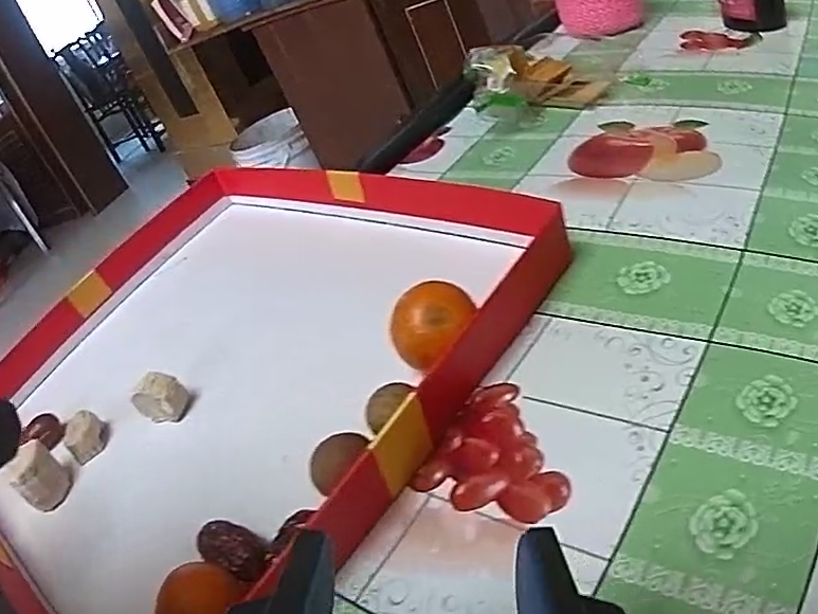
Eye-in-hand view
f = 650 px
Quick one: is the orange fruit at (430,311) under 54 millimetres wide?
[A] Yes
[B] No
[A] Yes
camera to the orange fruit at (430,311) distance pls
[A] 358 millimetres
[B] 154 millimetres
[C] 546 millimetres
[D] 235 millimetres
[D] 235 millimetres
